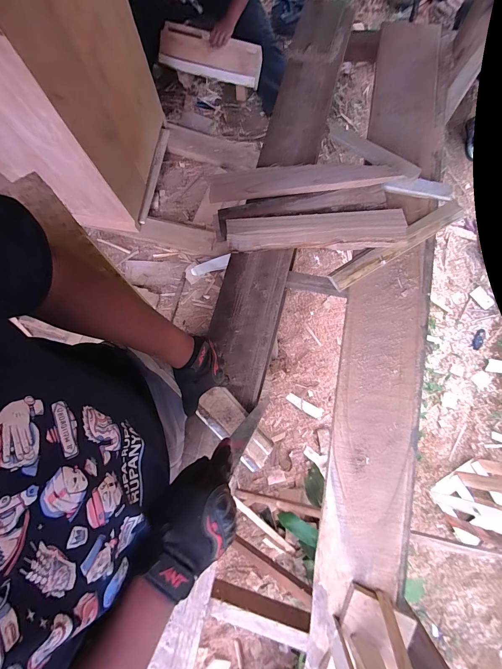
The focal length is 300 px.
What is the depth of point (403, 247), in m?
0.723
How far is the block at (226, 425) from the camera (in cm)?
64.5
